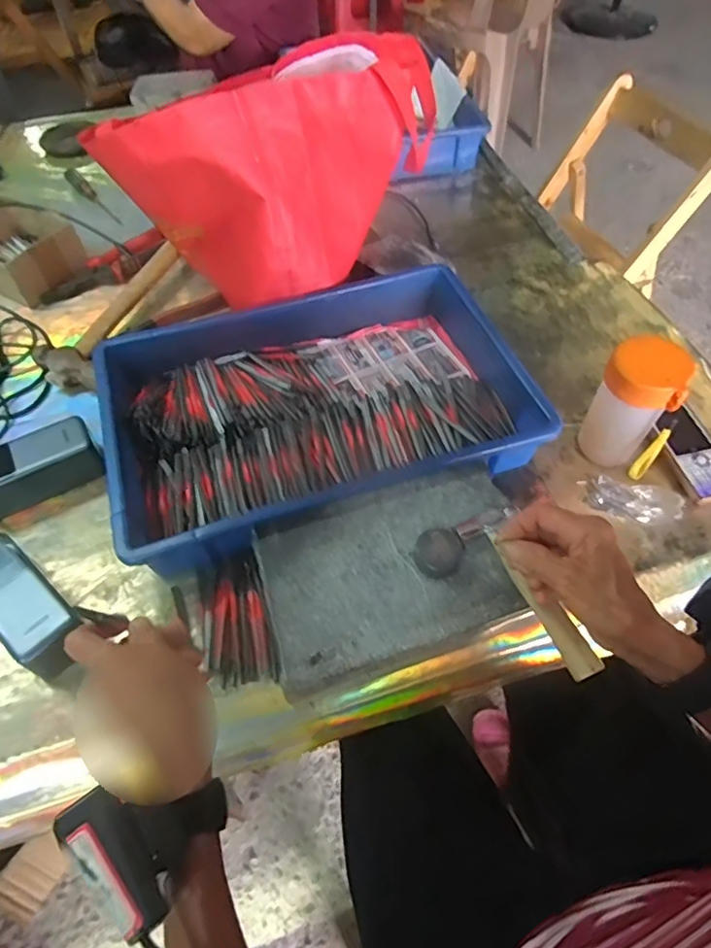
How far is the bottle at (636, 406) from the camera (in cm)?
53.7
